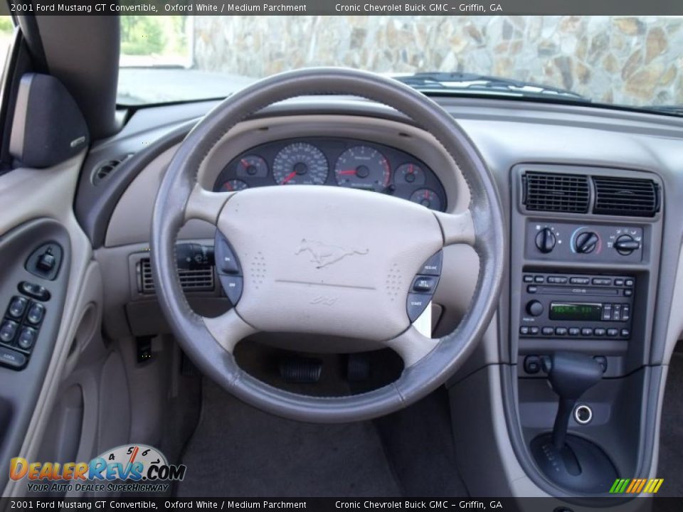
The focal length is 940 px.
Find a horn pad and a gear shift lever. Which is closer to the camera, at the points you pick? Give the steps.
Horn pad: pixel (326, 257), depth ≈ 112.2 cm
Gear shift lever: pixel (569, 447), depth ≈ 140.8 cm
Comparison: 112.2 < 140.8
Closer to the camera: horn pad
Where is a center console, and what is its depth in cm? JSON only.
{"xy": [582, 318], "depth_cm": 139.6}
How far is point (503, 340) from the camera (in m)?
1.367
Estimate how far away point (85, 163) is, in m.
1.373
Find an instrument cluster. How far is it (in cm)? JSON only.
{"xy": [335, 169], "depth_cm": 135.6}
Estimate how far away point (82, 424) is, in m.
1.393
